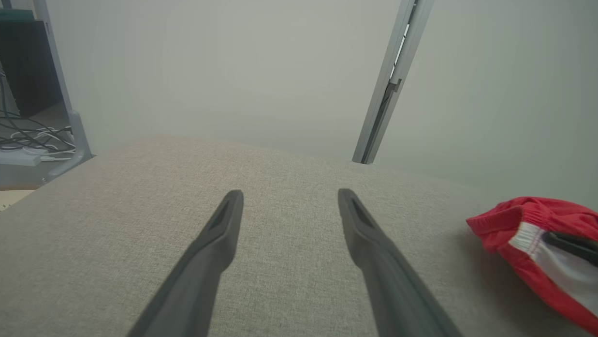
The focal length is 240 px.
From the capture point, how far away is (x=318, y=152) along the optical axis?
0.758m

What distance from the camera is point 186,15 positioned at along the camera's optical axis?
0.612 meters

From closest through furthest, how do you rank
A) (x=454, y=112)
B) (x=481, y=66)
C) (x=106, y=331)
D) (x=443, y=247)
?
(x=106, y=331) < (x=443, y=247) < (x=481, y=66) < (x=454, y=112)

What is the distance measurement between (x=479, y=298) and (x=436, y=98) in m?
0.580

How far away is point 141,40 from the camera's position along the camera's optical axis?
2.124ft

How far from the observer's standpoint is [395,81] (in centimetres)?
65.2

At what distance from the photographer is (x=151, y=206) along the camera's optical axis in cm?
25.7

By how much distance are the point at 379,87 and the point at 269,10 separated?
0.342m

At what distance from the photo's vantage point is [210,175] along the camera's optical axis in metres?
0.329

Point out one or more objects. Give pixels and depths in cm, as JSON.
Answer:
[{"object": "garment", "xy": [526, 237], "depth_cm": 18.6}]

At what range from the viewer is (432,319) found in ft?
0.171

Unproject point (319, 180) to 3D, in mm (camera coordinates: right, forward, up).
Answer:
(32, 359, -19)

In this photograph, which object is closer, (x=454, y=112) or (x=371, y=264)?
(x=371, y=264)

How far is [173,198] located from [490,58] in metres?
0.776

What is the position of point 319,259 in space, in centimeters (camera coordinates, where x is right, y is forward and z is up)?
(2.0, 22.7, -8.8)

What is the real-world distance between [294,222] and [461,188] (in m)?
0.346

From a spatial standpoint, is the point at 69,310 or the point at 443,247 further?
the point at 443,247

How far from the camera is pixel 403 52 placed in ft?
2.035
